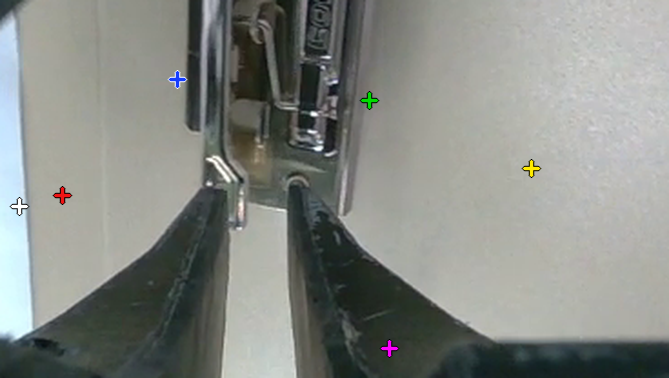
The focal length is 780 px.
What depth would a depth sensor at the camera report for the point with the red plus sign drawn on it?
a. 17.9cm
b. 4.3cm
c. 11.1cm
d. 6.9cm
a.
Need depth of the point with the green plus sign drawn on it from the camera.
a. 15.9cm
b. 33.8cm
a.
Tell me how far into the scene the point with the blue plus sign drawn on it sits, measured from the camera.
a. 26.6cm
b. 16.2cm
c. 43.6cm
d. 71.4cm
b.
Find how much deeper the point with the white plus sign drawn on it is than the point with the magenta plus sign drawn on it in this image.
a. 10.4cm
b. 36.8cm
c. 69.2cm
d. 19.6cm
a.
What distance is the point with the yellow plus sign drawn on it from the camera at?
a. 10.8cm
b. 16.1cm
b.
